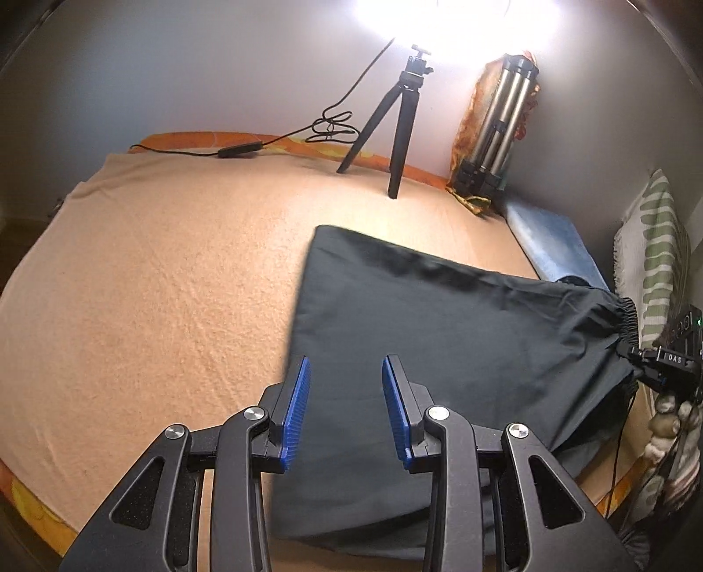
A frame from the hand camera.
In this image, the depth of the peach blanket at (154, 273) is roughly 18.4cm.
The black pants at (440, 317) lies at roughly 22.4cm from the camera.
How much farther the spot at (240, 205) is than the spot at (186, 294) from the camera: 8.0cm.
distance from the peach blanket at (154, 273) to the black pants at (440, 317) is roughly 25.0cm
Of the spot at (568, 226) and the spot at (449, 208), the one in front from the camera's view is the spot at (449, 208).
